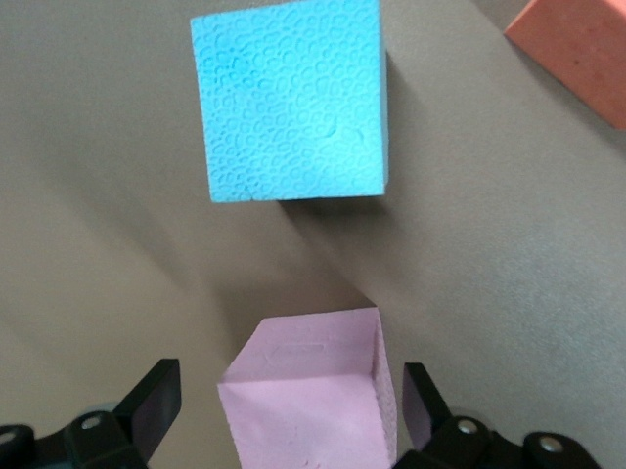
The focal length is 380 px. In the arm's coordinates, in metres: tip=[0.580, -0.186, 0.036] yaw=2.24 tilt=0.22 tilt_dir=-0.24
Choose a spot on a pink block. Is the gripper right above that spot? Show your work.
Pink block: pixel (307, 396)
Going straight down, the gripper lands at: (292, 381)
Error right in the picture ≈ 0.011 m
Error up in the picture ≈ 0.007 m (as if seen from straight overhead; perspective puts the point's pixel below the landing spot)
Picture right, in the arm's axes = (cos(yaw), sin(yaw)) = (cos(2.24), sin(2.24)) = (-0.620, 0.784)
Picture up, in the arm's axes = (-sin(yaw), cos(yaw)) = (-0.784, -0.620)
Move = error right × picture right + error up × picture up = 0.011 × (-0.620, 0.784) + 0.007 × (-0.784, -0.620) = (-0.012, 0.004) m
New position = tip + move = (0.580, -0.186) + (-0.012, 0.004) = (0.568, -0.182) m
Distance to move = √((-0.012)² + 0.004²) = 0.013 m
Lined up (within 0.02 m)? 0.013 < 0.02, so yes
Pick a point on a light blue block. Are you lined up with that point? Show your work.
Light blue block: pixel (291, 82)
Going straight down, the gripper lands at: (292, 381)
Error right in the picture ≈ 0.009 m
Error up in the picture ≈ 0.118 m
Picture right, in the arm's axes = (cos(yaw), sin(yaw)) = (cos(2.24), sin(2.24)) = (-0.620, 0.784)
Picture up, in the arm's axes = (-sin(yaw), cos(yaw)) = (-0.784, -0.620)
Move = error right × picture right + error up × picture up = 0.009 × (-0.620, 0.784) + 0.118 × (-0.784, -0.620) = (-0.098, -0.066) m
New position = tip + move = (0.580, -0.186) + (-0.098, -0.066) = (0.482, -0.252) m
Distance to move = √((-0.098)² + (-0.066)²) = 0.118 m
Lined up (within 0.02 m)? 0.118 ≥ 0.02, so no
